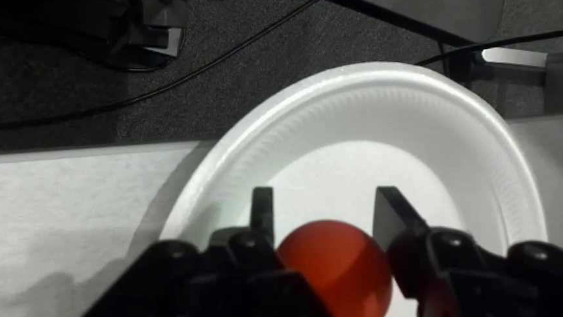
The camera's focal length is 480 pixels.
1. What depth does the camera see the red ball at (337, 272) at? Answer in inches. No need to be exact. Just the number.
6
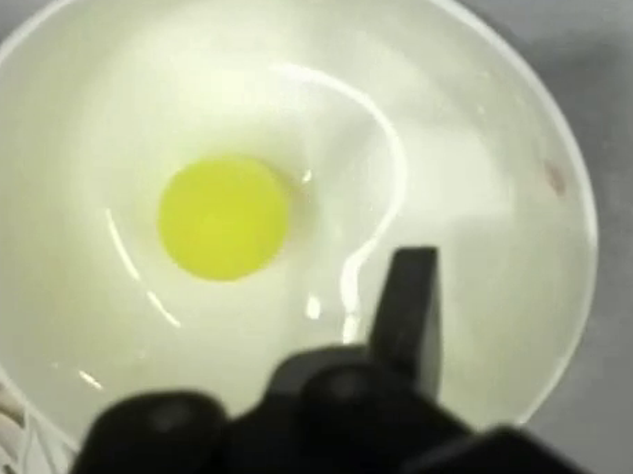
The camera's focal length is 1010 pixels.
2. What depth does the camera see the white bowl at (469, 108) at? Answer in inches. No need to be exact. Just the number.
13
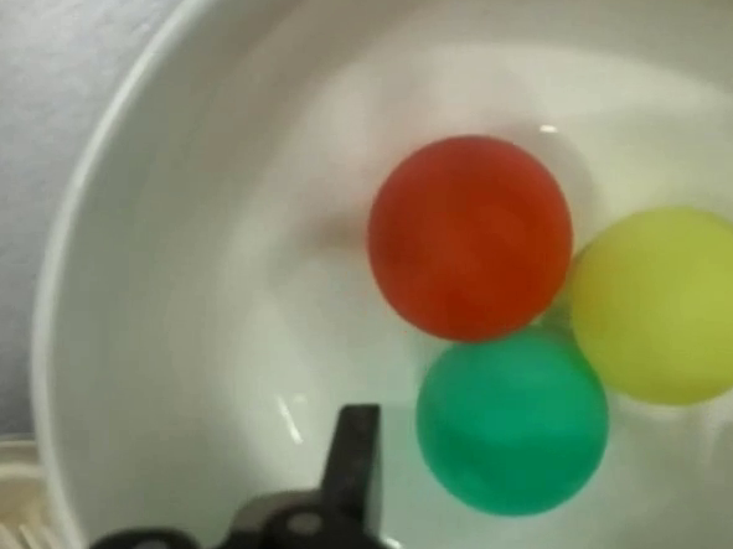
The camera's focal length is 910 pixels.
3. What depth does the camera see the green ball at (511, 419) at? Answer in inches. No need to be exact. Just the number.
7
